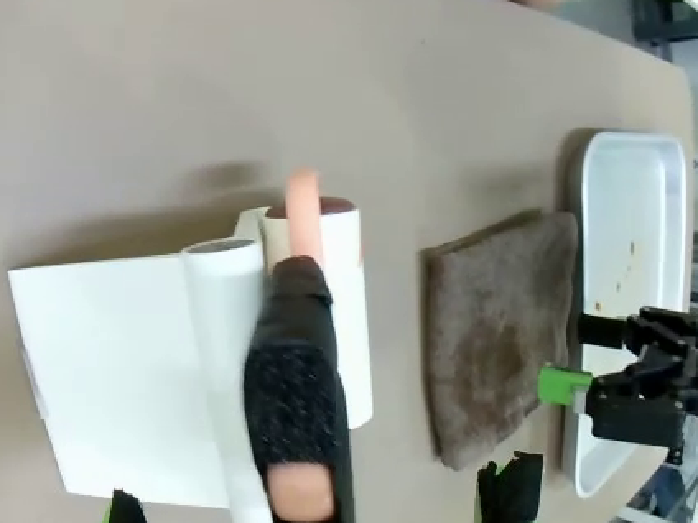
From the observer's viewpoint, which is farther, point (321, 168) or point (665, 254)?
point (665, 254)

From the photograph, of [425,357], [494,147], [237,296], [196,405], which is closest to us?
[237,296]

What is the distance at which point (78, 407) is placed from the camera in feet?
0.72

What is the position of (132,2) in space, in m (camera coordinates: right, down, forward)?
(-0.095, -0.120, 0.240)

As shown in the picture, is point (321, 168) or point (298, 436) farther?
point (321, 168)

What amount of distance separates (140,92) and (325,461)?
19.1 centimetres

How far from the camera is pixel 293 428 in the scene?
12.6 cm

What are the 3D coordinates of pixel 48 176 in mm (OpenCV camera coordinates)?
(-123, -38, 223)

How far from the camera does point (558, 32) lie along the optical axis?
19.23 inches

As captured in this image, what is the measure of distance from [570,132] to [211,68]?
358mm

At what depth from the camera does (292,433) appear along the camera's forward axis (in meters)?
0.13

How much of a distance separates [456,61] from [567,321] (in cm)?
24.8

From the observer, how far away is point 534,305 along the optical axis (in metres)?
0.45

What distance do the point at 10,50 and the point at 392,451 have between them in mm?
323

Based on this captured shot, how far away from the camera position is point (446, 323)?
15.07 inches

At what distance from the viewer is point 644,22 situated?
10.992ft

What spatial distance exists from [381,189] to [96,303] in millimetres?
192

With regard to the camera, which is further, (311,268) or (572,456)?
(572,456)

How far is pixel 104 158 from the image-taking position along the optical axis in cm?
23.9

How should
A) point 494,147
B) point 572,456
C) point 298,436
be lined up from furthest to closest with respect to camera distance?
point 572,456 → point 494,147 → point 298,436

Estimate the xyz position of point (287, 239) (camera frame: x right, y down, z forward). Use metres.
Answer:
(-0.025, -0.009, 0.245)

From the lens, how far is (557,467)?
561 millimetres

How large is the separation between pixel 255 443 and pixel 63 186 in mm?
159
